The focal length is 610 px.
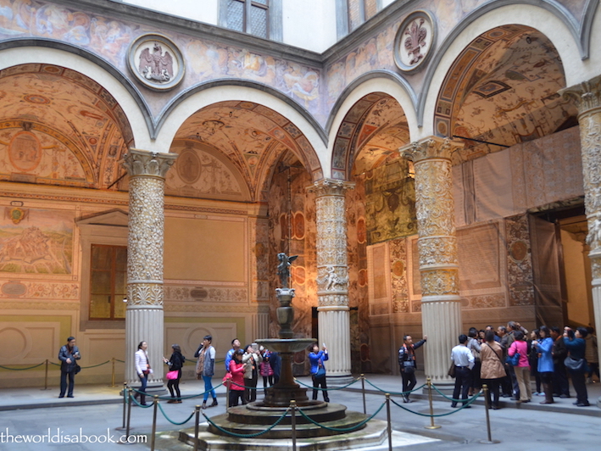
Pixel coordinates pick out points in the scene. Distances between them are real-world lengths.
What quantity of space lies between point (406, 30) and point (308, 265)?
333 inches

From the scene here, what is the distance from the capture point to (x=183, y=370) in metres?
17.6

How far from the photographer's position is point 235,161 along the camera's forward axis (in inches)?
762

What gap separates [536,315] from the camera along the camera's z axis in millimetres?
14355

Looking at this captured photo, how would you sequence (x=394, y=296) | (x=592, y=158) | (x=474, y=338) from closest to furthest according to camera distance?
(x=592, y=158), (x=474, y=338), (x=394, y=296)

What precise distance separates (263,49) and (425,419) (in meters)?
9.91

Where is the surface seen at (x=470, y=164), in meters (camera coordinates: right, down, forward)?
(4.68, -1.67, 16.59)

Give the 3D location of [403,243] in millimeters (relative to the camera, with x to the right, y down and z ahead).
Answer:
(3160, 561, 18640)

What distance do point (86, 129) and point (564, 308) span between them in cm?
1354

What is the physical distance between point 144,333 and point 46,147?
285 inches

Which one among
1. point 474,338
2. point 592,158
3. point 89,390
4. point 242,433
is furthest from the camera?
point 89,390

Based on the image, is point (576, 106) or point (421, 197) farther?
point (421, 197)

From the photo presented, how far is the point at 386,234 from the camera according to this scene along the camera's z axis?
19259mm

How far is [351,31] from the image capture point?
15317mm

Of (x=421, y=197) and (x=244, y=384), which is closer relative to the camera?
(x=244, y=384)

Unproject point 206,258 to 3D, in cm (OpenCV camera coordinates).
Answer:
(-287, 102, 1863)

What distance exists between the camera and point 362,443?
7.38m

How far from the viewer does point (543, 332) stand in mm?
10260

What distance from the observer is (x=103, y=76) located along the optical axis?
13237mm

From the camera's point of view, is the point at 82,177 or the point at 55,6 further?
the point at 82,177

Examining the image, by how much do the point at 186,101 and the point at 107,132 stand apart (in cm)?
408

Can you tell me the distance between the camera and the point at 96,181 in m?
17.5

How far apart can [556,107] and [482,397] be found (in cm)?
745
